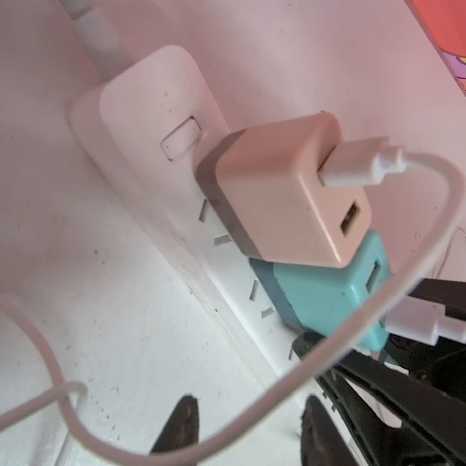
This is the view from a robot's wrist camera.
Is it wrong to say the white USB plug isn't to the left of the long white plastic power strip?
No

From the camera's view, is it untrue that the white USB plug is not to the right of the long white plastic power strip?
Yes

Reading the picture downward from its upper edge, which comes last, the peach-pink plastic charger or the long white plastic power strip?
The peach-pink plastic charger

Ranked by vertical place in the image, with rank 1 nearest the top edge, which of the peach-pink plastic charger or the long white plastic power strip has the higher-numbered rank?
The peach-pink plastic charger

